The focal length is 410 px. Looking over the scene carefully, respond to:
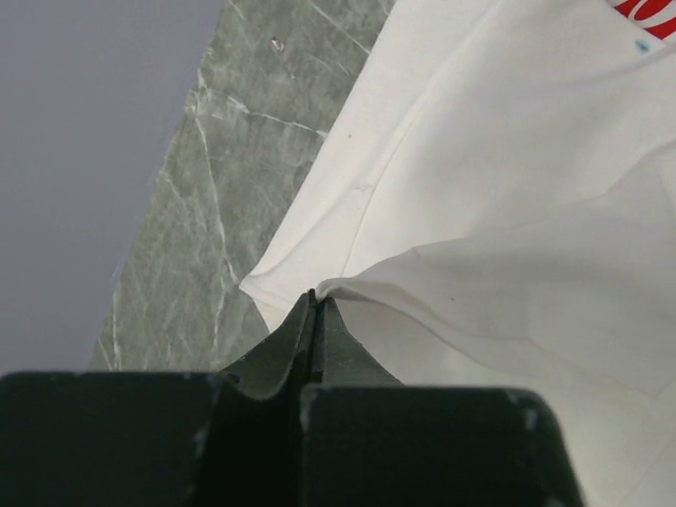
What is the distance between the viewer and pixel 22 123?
32.5cm

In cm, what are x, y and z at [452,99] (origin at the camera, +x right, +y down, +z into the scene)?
(6.6, -8.9, 23.5)

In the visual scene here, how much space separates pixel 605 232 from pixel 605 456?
4.23 inches

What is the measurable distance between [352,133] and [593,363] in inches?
7.57

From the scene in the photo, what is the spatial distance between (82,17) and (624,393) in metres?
0.428

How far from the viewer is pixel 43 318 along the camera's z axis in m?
0.440

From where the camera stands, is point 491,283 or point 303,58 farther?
point 303,58

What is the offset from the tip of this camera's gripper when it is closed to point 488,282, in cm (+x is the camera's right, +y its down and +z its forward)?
(8.8, -0.3, 7.4)

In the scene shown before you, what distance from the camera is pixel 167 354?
1.343 feet

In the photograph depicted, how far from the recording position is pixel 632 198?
0.623ft

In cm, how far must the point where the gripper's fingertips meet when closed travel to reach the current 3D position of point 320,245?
14.3

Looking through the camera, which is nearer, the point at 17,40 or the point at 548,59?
the point at 548,59

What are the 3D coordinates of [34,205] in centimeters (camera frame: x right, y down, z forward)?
(-27.2, -4.6, 36.7)

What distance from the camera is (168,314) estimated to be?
0.409 m

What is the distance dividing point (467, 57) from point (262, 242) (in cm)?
19.6

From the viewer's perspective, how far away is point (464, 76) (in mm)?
233

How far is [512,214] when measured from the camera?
219 mm

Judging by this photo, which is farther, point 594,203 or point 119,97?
point 119,97

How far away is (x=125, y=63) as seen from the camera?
349 millimetres

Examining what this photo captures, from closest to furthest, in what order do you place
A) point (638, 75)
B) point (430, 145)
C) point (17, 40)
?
1. point (638, 75)
2. point (430, 145)
3. point (17, 40)

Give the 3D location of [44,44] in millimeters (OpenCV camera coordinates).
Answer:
(-218, -158, 306)

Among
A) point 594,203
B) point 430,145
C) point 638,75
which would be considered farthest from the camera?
point 430,145

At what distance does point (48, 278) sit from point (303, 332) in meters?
0.421

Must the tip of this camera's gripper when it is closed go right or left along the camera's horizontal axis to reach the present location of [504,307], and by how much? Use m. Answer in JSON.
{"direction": "right", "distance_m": 0.095}

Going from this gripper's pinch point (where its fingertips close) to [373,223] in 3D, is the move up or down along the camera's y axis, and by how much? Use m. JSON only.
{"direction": "up", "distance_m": 0.039}

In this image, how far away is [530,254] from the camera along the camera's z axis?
0.209m

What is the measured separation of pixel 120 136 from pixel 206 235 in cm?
12.4
